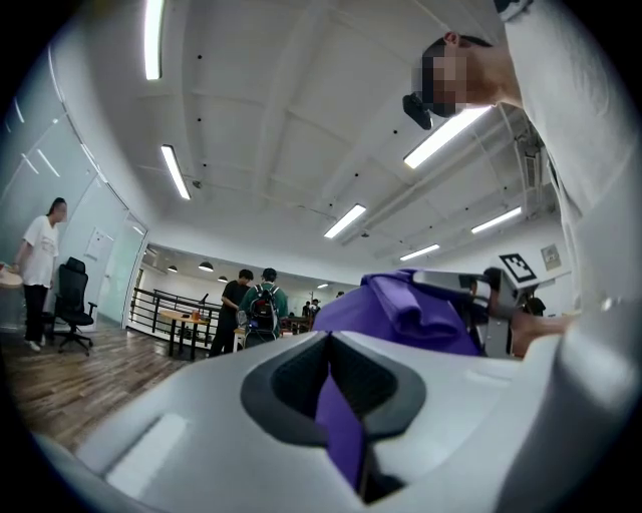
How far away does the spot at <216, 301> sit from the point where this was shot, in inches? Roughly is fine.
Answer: Its depth is about 186 in.
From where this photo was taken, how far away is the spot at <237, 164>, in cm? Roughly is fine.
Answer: Roughly 244 cm from the viewpoint.
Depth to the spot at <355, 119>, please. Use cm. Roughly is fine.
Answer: Somewhere near 172 cm.
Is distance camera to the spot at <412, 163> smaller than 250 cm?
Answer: yes
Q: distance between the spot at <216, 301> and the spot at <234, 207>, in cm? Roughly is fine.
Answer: About 353 cm, straight-line.
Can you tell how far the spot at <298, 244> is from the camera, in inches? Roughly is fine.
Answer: Estimated at 158 in.
